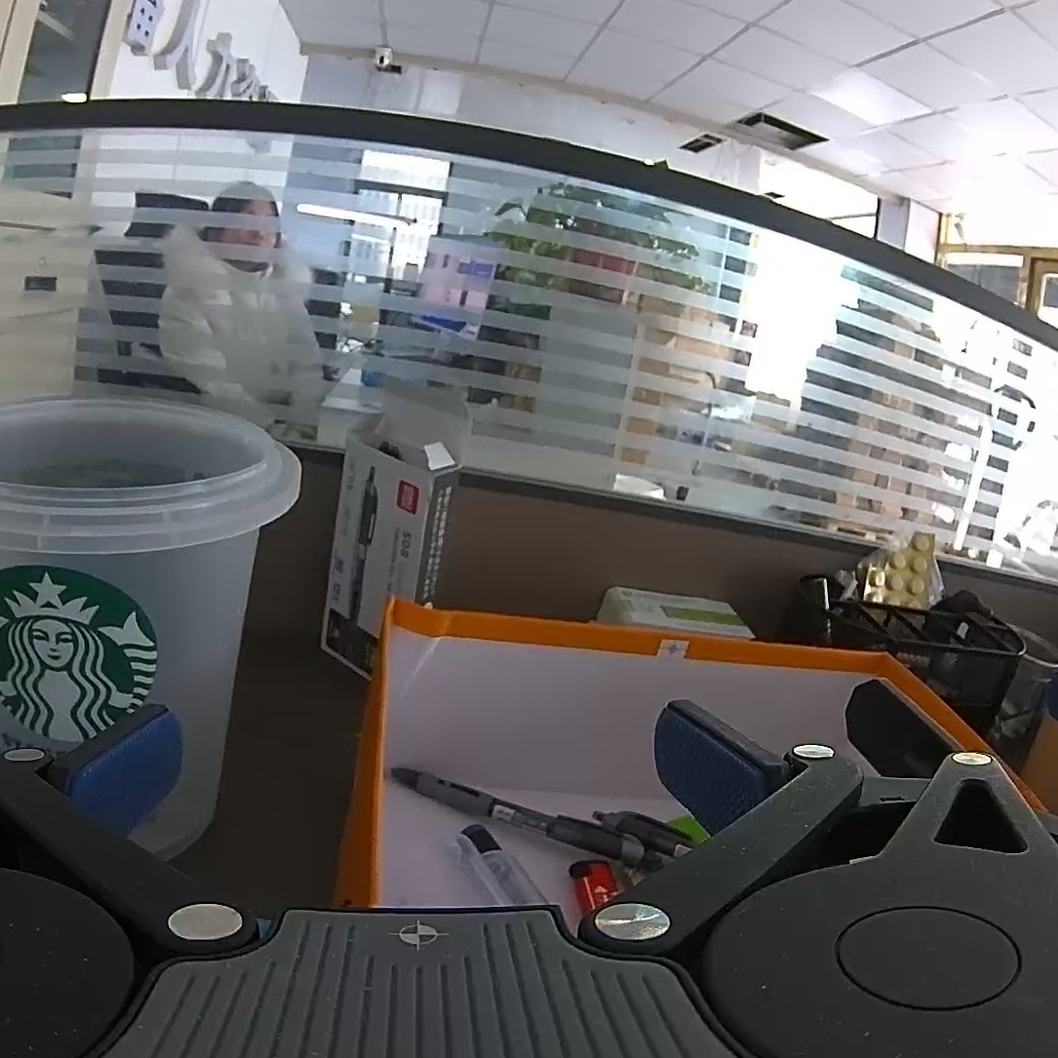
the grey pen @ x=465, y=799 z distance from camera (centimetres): 34.9
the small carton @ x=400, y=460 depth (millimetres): 410
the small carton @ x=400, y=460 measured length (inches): 7.2
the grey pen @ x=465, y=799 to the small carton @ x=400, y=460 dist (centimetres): 18.8
